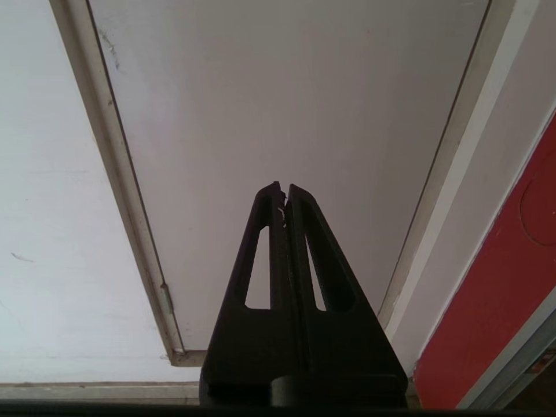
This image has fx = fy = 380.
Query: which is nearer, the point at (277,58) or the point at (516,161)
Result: Should be the point at (277,58).
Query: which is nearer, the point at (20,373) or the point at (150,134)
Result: Should be the point at (150,134).
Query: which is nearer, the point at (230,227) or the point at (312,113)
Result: Should be the point at (312,113).
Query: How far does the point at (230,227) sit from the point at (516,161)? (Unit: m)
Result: Estimated: 0.49 metres.
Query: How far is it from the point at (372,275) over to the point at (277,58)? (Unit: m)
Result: Around 0.52 metres.
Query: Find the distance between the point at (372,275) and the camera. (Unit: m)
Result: 0.84 metres, roughly.
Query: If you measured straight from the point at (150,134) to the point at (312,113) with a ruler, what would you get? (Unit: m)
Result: About 0.25 metres, straight-line.
